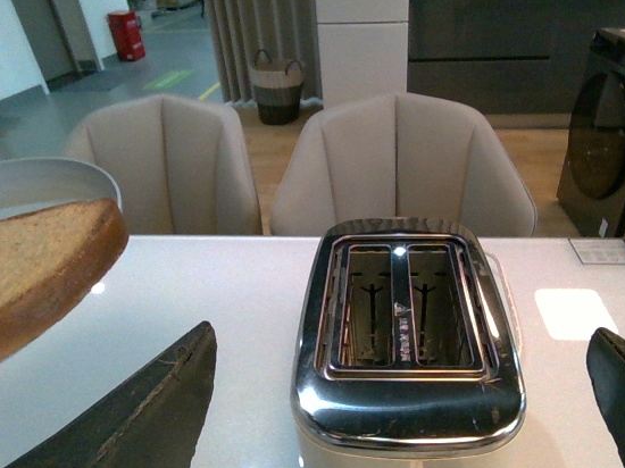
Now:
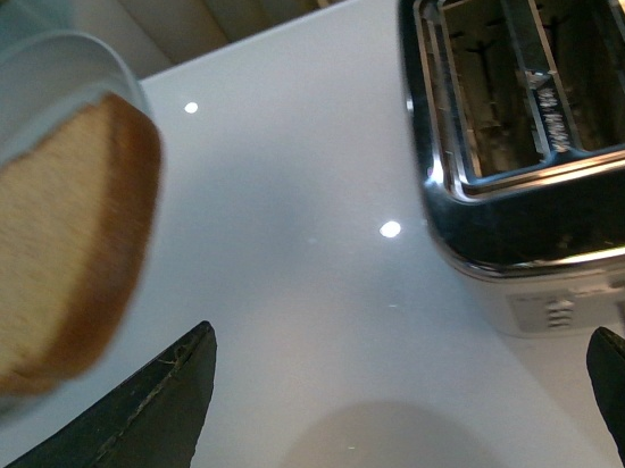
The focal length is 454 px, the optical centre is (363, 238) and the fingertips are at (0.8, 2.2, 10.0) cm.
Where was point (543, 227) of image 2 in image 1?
[378, 410]
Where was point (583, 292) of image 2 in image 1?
out of view
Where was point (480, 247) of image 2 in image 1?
[330, 416]
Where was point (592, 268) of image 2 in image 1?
[408, 452]
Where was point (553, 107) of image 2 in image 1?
[406, 330]
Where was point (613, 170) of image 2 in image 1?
[434, 382]
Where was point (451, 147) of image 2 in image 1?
[328, 340]
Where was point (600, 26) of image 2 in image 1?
[451, 297]
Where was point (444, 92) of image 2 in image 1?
[335, 302]
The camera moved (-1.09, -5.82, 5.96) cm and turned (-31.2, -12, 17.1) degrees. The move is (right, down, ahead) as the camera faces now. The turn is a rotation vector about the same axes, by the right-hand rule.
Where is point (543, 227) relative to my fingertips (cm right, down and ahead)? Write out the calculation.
In image 1: (378, 410)
Lens distortion: small
With the camera's turn undone = (378, 410) rotated by (31.2, 12, -17.1) degrees = (486, 132)
Parallax in y = 132 - 227 = -95 px
Pixels from centre = 132 - 238 = -106 px
Depth = (focal length * move down - pixels from centre * move ahead) / parallax = (454 * (-5.82) - (-106) * 5.96) / (-95) = (-2642.28 - (-631.76)) / (-95) = -2010.52 / (-95) = 21.2 cm
Right of the camera = (x - centre x) * depth / focal length = (543 - 363) * 21.2 / 454 = 8.4 cm
Down from the camera = (y - centre y) * depth / focal length = (227 - 238) * 21.2 / 454 = -0.5 cm
From the fingertips = (right, down, depth) - fingertips = (8.4, -0.5, 21.2) - (0.8, 2.2, 10.0) = (7.6, -2.7, 11.2) cm
Between the fingers? no
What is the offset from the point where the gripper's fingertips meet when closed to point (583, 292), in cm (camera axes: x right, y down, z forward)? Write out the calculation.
In image 1: out of view, so can't triangulate
Depth by eye: about 23.6 cm
Right of the camera = (x - centre x) * depth / focal length = (583 - 363) * 23.6 / 454 = 11.4 cm
Down from the camera = (y - centre y) * depth / focal length = (292 - 238) * 23.6 / 454 = 2.8 cm
From the fingertips = (right, down, depth) - fingertips = (11.4, 2.8, 23.6) - (0.8, 2.2, 10.0) = (10.6, 0.6, 13.6) cm
Between the fingers? no
